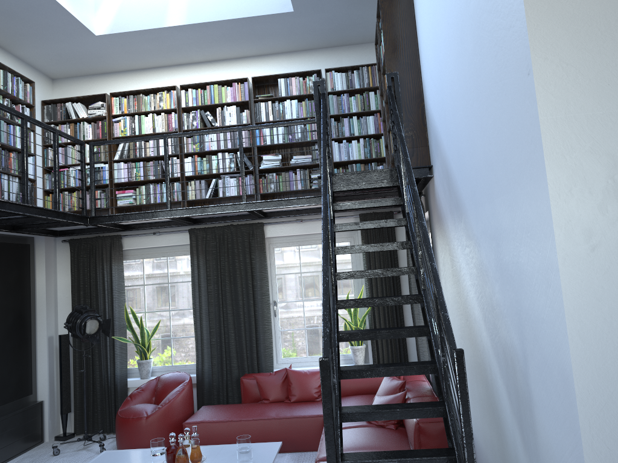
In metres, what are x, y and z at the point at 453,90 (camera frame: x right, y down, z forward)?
(0.88, -0.73, 3.26)

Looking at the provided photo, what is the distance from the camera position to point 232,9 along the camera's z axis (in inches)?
229

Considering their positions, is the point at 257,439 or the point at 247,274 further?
the point at 247,274

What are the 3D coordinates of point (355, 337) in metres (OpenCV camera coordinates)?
(0.27, 0.74, 3.10)

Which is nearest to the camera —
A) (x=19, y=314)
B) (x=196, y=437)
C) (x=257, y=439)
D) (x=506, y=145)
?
(x=506, y=145)

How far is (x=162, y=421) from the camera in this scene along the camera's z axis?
5.52 meters

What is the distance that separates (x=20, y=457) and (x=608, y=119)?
642 cm

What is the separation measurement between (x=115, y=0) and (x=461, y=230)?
474 centimetres

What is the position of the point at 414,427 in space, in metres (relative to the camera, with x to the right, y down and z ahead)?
(0.78, 1.60, 3.93)

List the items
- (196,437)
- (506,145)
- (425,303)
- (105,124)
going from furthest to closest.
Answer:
1. (105,124)
2. (196,437)
3. (425,303)
4. (506,145)

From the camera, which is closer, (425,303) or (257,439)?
(425,303)

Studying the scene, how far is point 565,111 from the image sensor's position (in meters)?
1.83

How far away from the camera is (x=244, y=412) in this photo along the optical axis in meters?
5.44

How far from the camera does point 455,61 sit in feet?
10.3

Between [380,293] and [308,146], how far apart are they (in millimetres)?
1993

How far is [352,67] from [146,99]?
257 cm

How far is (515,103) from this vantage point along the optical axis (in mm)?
2089

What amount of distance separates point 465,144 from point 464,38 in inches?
22.9

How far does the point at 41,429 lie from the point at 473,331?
542 centimetres

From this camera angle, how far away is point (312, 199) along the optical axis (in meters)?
5.62

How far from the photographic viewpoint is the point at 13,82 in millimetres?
5784

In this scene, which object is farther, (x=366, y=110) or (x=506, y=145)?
(x=366, y=110)

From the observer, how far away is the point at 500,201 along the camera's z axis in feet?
7.99
